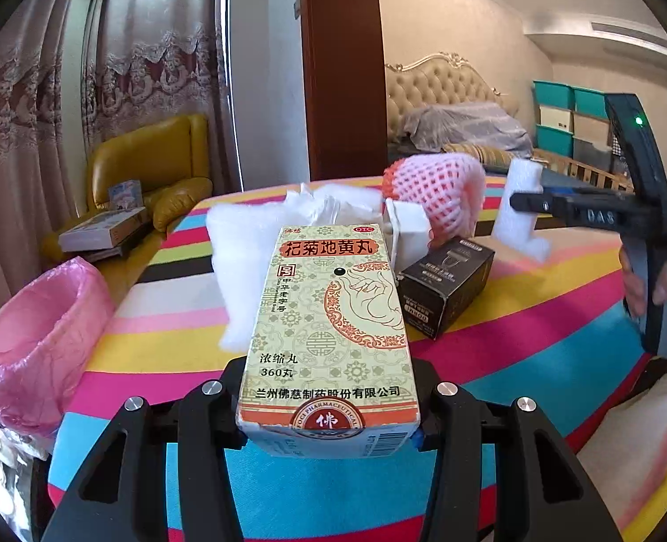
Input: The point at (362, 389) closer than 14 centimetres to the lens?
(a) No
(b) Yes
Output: b
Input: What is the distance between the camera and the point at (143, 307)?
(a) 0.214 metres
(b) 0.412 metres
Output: a
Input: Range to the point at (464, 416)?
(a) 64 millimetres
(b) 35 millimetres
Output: a
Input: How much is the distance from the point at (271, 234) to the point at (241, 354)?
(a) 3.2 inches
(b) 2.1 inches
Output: a
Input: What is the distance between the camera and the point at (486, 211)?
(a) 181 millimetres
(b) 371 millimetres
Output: b
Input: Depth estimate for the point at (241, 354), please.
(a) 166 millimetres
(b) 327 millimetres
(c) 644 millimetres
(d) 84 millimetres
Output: a
